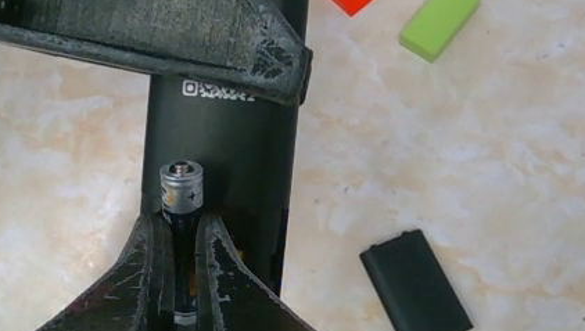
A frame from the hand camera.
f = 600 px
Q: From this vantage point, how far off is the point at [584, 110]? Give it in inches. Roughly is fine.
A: 15 in.
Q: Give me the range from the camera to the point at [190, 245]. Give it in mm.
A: The camera is 135 mm from the point at [190, 245].
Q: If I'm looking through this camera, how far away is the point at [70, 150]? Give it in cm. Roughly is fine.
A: About 41 cm from the camera.
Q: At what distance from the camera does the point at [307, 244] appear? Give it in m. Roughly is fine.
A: Approximately 0.38 m.
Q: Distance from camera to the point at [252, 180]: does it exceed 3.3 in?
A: yep
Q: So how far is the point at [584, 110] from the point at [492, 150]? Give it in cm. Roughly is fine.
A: About 6 cm apart.
